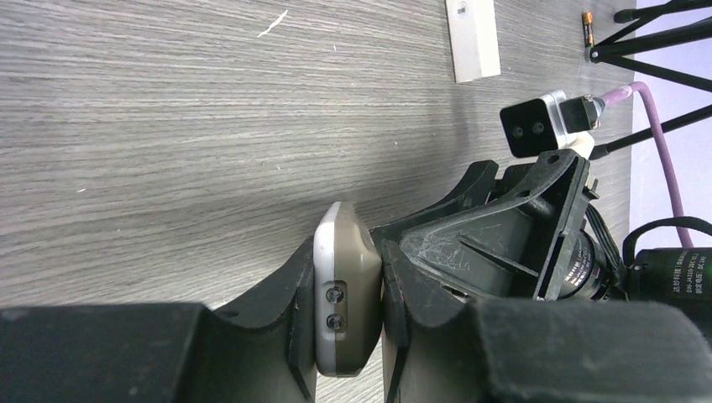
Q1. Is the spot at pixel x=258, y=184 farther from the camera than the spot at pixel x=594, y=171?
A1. No.

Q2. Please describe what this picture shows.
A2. The picture shows dark gripper fingers around a light grey object with two dark round features, above a grey wood-grain surface with a black robotic gripper, a small camera-like device, a purple cable and black rods nearby.

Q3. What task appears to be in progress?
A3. A gripper appears to be grasping or handling a light grey object.

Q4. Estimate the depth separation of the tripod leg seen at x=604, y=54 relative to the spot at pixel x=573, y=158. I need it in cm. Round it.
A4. About 26cm.

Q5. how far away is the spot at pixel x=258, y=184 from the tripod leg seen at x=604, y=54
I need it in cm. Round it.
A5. About 49cm.

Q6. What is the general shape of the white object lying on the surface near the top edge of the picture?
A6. Rectangular with straight edges

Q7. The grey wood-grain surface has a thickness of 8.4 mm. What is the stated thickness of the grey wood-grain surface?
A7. 8.4 mm

